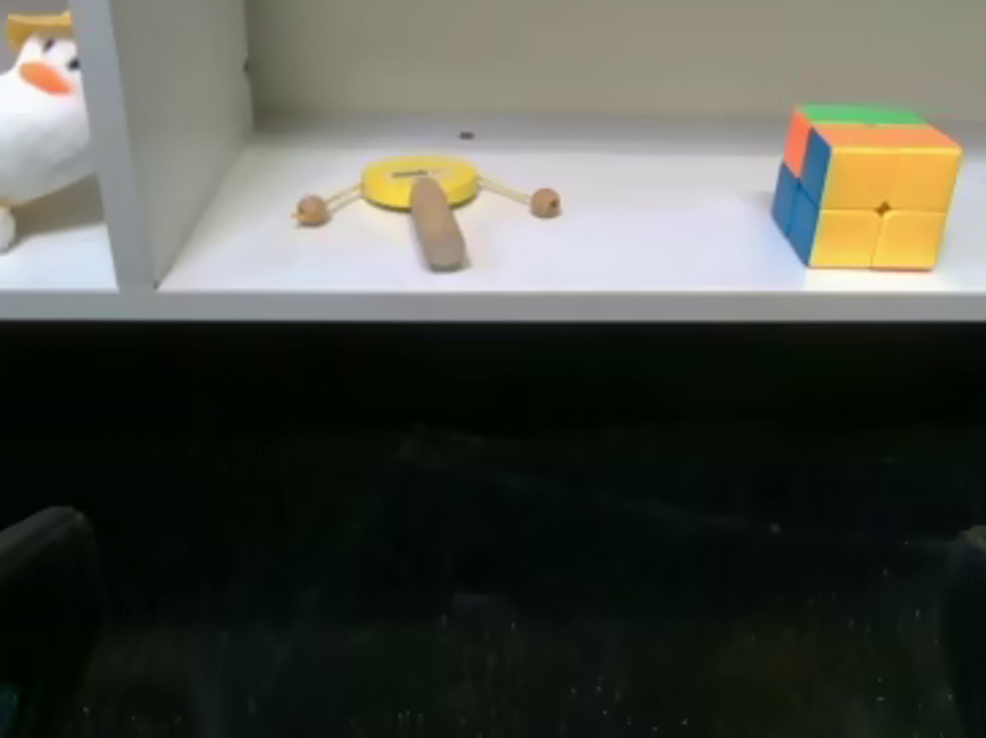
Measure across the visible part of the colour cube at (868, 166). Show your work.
Real size ≈ 6.4 cm
Opposite edges: (858, 267), (874, 109)
Size in the image = √((874 - 858)² + (267 - 109)²) = 159 px
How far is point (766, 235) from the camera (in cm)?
36.8
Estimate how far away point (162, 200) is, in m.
0.316
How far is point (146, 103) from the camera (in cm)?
30.2
